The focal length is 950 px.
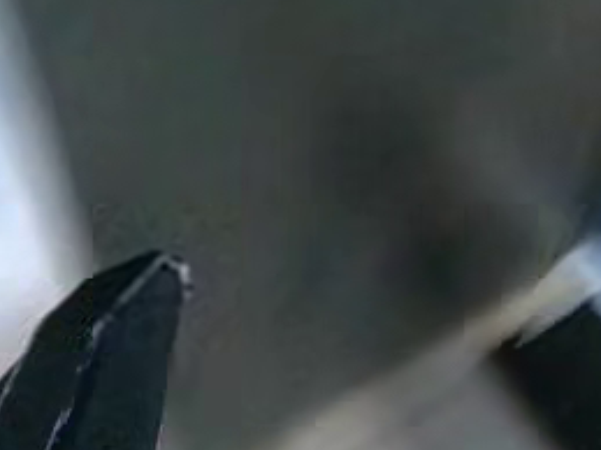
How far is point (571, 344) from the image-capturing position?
90.5cm

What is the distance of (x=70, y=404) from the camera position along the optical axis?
0.082 meters

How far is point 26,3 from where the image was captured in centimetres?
32.6

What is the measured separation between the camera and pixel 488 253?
2.559ft

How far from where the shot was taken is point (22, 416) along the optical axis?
0.081 meters

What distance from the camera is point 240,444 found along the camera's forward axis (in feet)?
2.506

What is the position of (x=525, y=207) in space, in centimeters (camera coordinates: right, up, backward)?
(18.5, 1.4, -76.3)

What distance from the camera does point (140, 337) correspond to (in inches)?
3.91

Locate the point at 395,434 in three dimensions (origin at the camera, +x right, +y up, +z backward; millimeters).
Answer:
(86, -188, -857)

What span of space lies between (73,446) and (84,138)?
1.049ft

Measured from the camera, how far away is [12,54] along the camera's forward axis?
33.6 cm

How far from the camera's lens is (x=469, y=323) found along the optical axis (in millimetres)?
865

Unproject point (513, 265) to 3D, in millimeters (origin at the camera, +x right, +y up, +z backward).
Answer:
(189, -36, -826)
